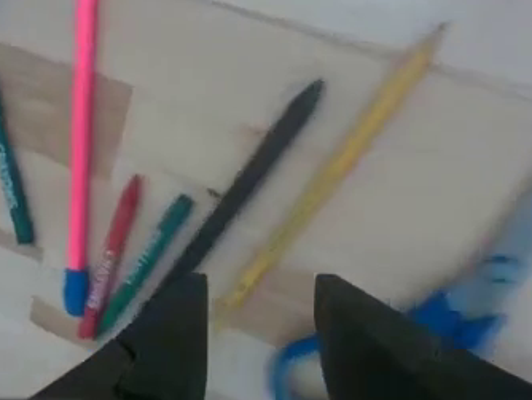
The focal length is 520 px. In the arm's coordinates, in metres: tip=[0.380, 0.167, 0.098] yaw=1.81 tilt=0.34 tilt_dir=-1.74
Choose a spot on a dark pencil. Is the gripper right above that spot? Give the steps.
Dark pencil: pixel (241, 203)
Where the gripper would land: (321, 194)
Error right in the image ~ -0.034 m
Error up in the image ~ -0.006 m
Image right, in the arm's axes = (cos(yaw), sin(yaw)) = (cos(1.81), sin(1.81)) = (-0.237, 0.972)
Image up, in the arm's axes = (-sin(yaw), cos(yaw)) = (-0.972, -0.237)
Move = error right * image right + error up * image up = -0.034 * (-0.237, 0.972) + (-0.006) * (-0.972, -0.237) = (0.014, -0.032) m
New position = tip + move = (0.380, 0.167) + (0.014, -0.032) = (0.394, 0.135) m
Distance to move = sqrt(0.014**2 + (-0.032)**2) = 0.035 m
Lined up (within 0.02 m)? 0.035 >= 0.02, so no
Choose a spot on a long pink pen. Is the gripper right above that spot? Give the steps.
Long pink pen: pixel (85, 105)
Where the gripper would land: (321, 194)
Error right in the image ~ -0.108 m
Error up in the image ~ 0.035 m
Image right, in the arm's axes = (cos(yaw), sin(yaw)) = (cos(1.81), sin(1.81)) = (-0.237, 0.972)
Image up, in the arm's axes = (-sin(yaw), cos(yaw)) = (-0.972, -0.237)
Move = error right * image right + error up * image up = -0.108 * (-0.237, 0.972) + 0.035 * (-0.972, -0.237) = (-0.008, -0.113) m
New position = tip + move = (0.380, 0.167) + (-0.008, -0.113) = (0.372, 0.054) m
Distance to move = sqrt((-0.008)**2 + (-0.113)**2) = 0.113 m
Lined up (within 0.02 m)? 0.113 >= 0.02, so no
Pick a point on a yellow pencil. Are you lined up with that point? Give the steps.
Yellow pencil: pixel (341, 169)
Where the gripper would land: (321, 194)
Error right in the image ~ 0.007 m
Error up in the image ~ 0.011 m
Image right, in the arm's axes = (cos(yaw), sin(yaw)) = (cos(1.81), sin(1.81)) = (-0.237, 0.972)
Image up, in the arm's axes = (-sin(yaw), cos(yaw)) = (-0.972, -0.237)
Move = error right * image right + error up * image up = 0.007 * (-0.237, 0.972) + 0.011 * (-0.972, -0.237) = (-0.012, 0.004) m
New position = tip + move = (0.380, 0.167) + (-0.012, 0.004) = (0.368, 0.171) m
Distance to move = sqrt((-0.012)**2 + 0.004**2) = 0.013 m
Lined up (within 0.02 m)? 0.013 < 0.02, so yes
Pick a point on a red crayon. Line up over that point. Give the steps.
Red crayon: pixel (113, 249)
Where the gripper would land: (321, 194)
Error right in the image ~ -0.095 m
Error up in the image ~ -0.032 m
Image right, in the arm's axes = (cos(yaw), sin(yaw)) = (cos(1.81), sin(1.81)) = (-0.237, 0.972)
Image up, in the arm's axes = (-sin(yaw), cos(yaw)) = (-0.972, -0.237)
Move = error right * image right + error up * image up = -0.095 * (-0.237, 0.972) + (-0.032) * (-0.972, -0.237) = (0.054, -0.085) m
New position = tip + move = (0.380, 0.167) + (0.054, -0.085) = (0.434, 0.082) m
Distance to move = sqrt(0.054**2 + (-0.085)**2) = 0.101 m
Lined up to begin with (within 0.02 m)? 0.101 >= 0.02, so no
